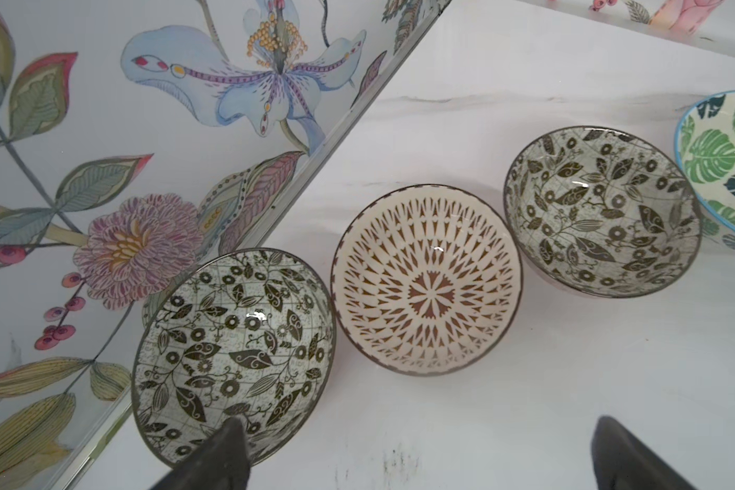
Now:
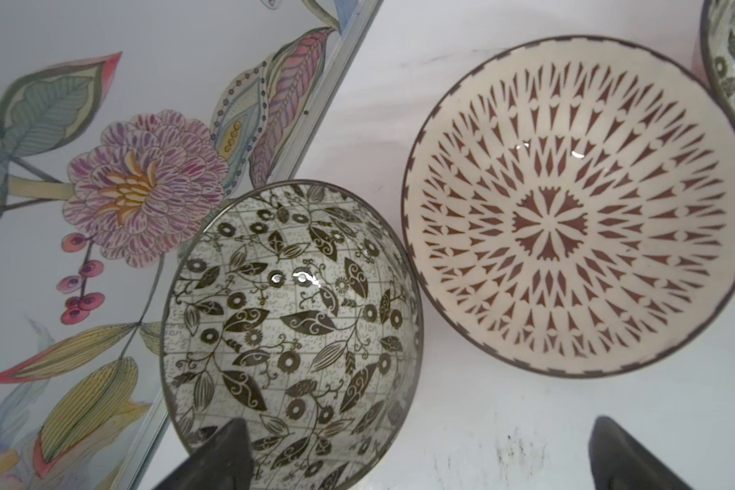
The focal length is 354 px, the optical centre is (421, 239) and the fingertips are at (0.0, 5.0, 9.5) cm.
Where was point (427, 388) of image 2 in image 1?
[325, 413]
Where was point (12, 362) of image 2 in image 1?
out of view
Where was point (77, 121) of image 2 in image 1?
[108, 193]
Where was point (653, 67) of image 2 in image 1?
[480, 206]
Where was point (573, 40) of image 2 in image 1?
[440, 186]
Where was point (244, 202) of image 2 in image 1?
[224, 259]
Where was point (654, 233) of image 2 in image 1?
[487, 302]
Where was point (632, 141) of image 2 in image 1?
[477, 246]
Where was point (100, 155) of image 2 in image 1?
[115, 218]
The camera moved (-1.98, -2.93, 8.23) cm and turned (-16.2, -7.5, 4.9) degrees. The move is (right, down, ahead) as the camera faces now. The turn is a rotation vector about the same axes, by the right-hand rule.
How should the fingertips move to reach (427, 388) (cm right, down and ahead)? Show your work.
In image 1: (325, 413)
Lens distortion: small
With the camera's turn undone = (325, 413) rotated by (16.2, 7.5, -4.9) degrees = (389, 303)
Disparity in y = 303 − 388 = -85 px
Pixels from centre = 303 − 239 = 64 px
Depth = (focal length × move down − pixels from centre × move ahead) / disparity = (354 × (-2.93) − 64 × 8.23) / (-85) = (-1037.22 − 526.72) / (-85) = -1563.94 / (-85) = 18.4 cm
Right of the camera ≈ 0.3 cm
Down from the camera ≈ 7.3 cm
Offset = (right, down, depth) − fingertips = (0.3, 7.3, 18.4) − (0.0, 5.0, 9.5) = (0.3, 2.3, 8.9) cm
Between the fingers? no
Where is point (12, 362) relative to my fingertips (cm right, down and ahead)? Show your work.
In image 1: out of view, so can't triangulate
Estimated depth ≈ 19.0 cm
Right of the camera ≈ -22.1 cm
Down from the camera ≈ 6.2 cm
Offset = (right, down, depth) − fingertips = (-22.1, 6.2, 19.0) − (0.0, 5.0, 9.5) = (-22.1, 1.2, 9.5) cm
Between the fingers? no
